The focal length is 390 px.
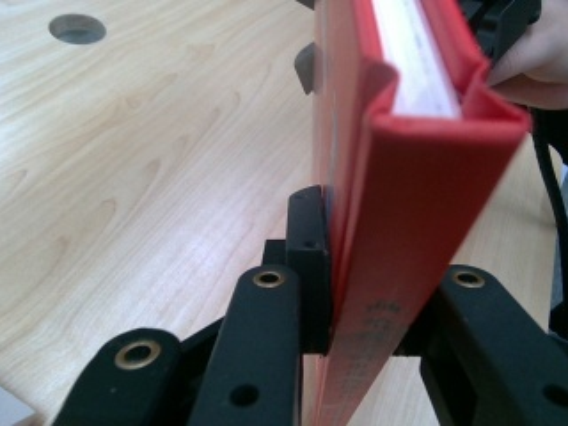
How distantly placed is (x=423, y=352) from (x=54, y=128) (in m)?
0.33

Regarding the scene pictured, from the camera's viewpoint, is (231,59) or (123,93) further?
(231,59)

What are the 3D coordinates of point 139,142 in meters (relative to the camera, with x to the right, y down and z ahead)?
(-0.120, -0.059, 0.329)

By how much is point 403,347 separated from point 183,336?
19.6cm

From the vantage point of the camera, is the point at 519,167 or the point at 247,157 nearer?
the point at 247,157

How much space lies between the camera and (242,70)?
0.41 meters

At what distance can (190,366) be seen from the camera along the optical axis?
67 mm

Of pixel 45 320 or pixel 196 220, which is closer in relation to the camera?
pixel 45 320

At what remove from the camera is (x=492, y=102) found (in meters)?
0.04

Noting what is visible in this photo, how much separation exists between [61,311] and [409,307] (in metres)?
0.24

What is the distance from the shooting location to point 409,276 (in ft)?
0.19

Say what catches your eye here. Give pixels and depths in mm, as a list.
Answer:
- red cover (409, 160): 42 mm

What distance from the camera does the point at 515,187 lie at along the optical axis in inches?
16.20

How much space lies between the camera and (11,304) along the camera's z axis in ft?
0.78

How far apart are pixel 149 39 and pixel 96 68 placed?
0.07 meters

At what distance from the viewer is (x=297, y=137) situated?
377 mm

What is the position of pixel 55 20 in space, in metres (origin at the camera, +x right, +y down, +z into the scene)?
(-0.224, -0.190, 0.390)

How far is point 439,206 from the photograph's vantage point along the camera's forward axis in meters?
0.05
